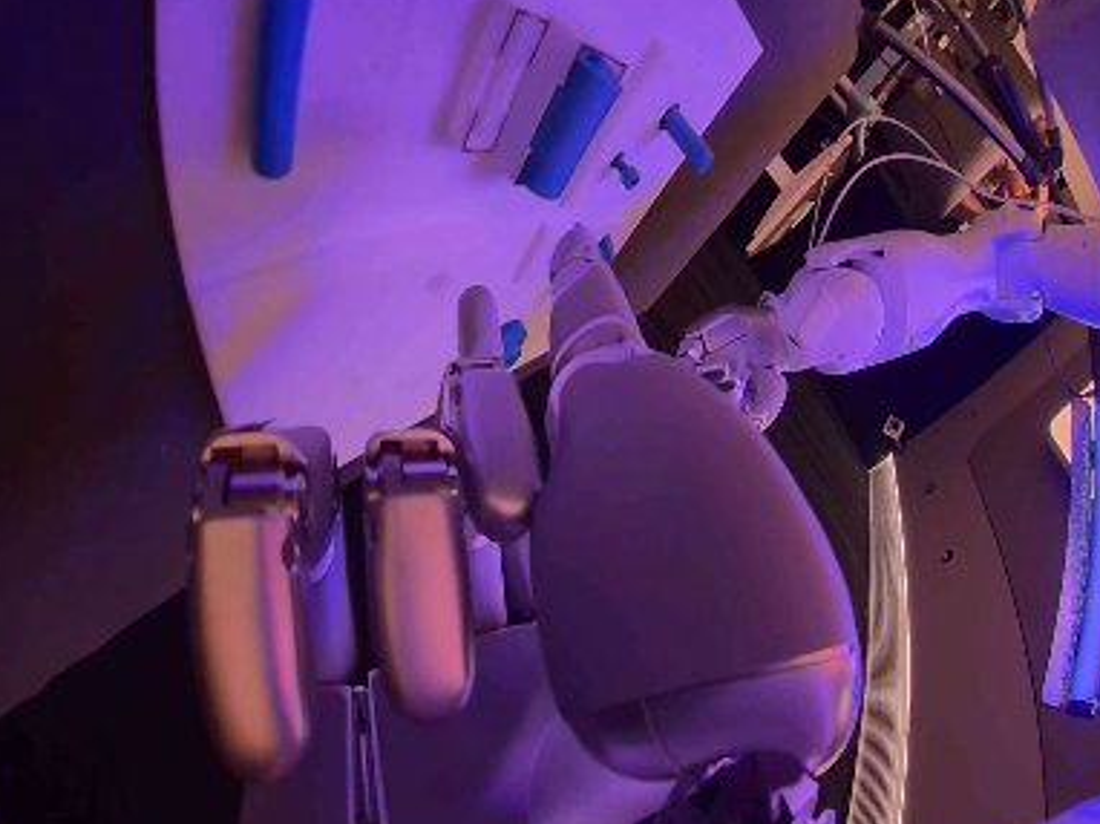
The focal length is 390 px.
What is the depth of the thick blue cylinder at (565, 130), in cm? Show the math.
Physical size ≈ 6.0 cm
Edges: (533, 188), (605, 61)
Apparent size = √((605 − 533)² + (188 − 61)²) = 146 px
Depth = focal length × physical size ÷ apparent size = 390 × 6.0 ÷ 146 = 16.0 cm
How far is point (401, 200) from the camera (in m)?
0.16
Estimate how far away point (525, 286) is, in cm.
32.7
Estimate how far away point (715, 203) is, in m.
0.57
